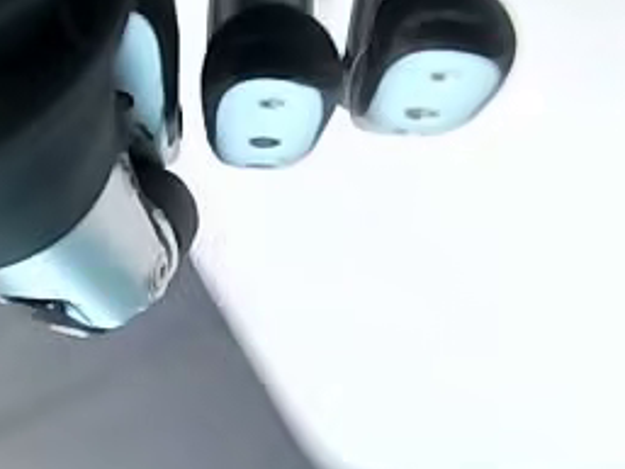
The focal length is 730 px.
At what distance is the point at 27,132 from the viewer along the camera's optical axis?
0.202 ft

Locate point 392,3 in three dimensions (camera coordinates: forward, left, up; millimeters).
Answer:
(107, -11, 33)

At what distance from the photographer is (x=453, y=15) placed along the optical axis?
0.10 m

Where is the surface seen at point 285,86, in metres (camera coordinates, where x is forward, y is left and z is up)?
(0.105, 0.004, 0.021)

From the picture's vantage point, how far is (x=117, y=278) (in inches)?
3.81

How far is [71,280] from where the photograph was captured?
0.291 feet

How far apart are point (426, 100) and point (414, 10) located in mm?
15

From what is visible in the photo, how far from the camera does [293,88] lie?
106mm

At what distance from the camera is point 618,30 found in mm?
167

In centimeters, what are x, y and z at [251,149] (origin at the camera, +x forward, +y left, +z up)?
(11.7, 1.0, 1.4)

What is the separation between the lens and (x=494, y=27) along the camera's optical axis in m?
0.11

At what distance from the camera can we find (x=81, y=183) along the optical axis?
0.07m

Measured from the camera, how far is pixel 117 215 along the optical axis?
0.09 meters
